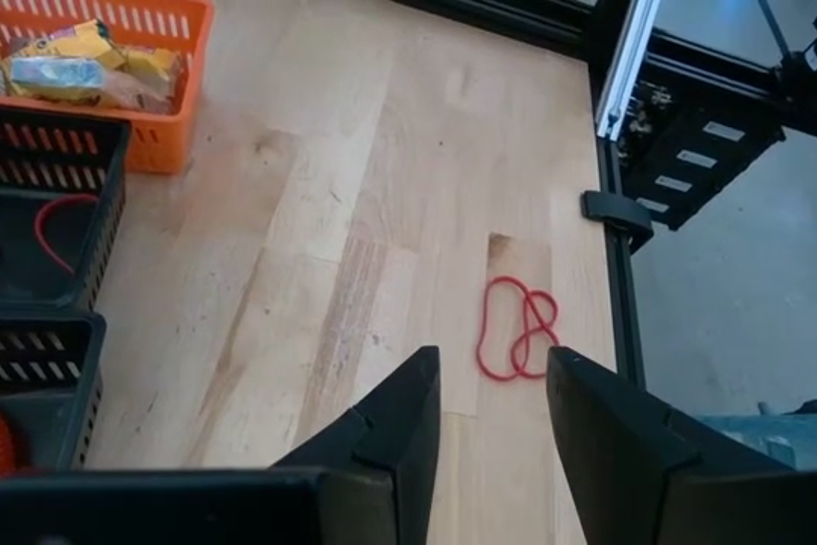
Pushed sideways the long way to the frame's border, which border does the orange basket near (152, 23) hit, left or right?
right
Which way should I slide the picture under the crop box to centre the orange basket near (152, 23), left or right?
right
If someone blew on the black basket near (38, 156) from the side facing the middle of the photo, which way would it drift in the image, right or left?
left
